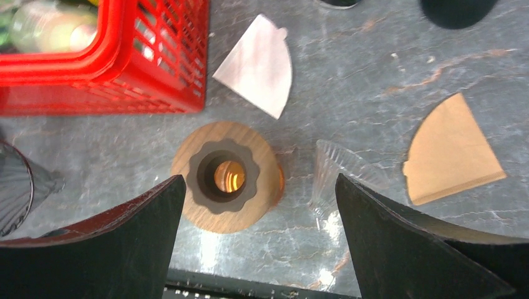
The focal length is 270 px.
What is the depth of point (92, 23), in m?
0.318
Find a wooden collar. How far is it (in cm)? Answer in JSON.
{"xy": [228, 177], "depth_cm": 26.1}
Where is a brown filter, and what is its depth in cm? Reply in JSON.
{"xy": [449, 152], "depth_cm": 34.0}
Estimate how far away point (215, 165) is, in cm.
25.8
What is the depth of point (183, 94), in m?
0.308
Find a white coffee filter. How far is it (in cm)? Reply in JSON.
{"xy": [259, 65], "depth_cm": 39.2}
